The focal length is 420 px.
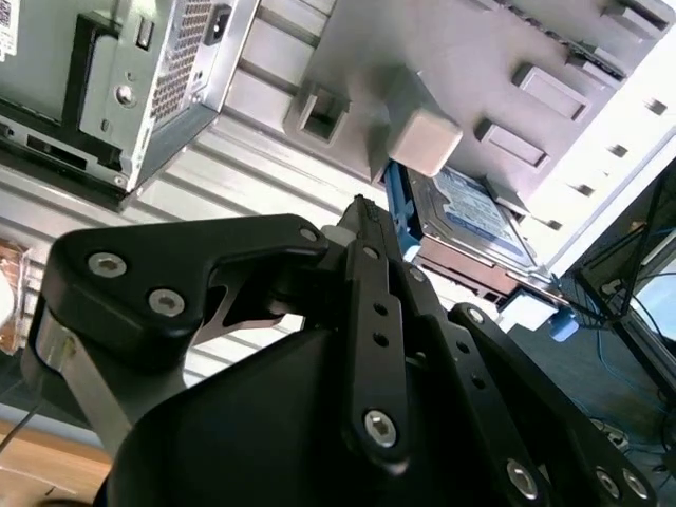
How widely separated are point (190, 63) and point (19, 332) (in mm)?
422

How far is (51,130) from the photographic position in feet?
0.612

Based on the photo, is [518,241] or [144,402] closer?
[144,402]

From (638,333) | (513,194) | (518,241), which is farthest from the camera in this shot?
(638,333)

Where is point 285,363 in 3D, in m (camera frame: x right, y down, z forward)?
(-0.009, 0.021, 0.077)

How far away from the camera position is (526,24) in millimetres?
294

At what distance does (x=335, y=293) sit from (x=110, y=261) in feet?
0.176

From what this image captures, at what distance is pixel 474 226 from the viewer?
25.9 cm

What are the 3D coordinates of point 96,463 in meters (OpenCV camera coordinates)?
(-0.486, 0.430, 0.837)

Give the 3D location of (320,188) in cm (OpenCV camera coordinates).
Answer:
(-1.4, -5.6, 37.5)

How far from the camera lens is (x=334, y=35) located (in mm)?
303

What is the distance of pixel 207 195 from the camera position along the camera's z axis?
1.252ft

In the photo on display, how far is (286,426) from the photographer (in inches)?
2.57

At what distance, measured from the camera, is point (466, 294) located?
1.408 feet

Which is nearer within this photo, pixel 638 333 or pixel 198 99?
pixel 198 99

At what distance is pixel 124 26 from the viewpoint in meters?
0.158

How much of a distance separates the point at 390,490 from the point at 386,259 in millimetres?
68

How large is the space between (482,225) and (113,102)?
8.35 inches

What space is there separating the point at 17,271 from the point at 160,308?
1.492 feet

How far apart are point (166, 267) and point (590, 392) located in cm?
197.6

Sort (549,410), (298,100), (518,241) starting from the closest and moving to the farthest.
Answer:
(549,410), (518,241), (298,100)

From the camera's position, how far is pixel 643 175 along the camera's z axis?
1.168 ft
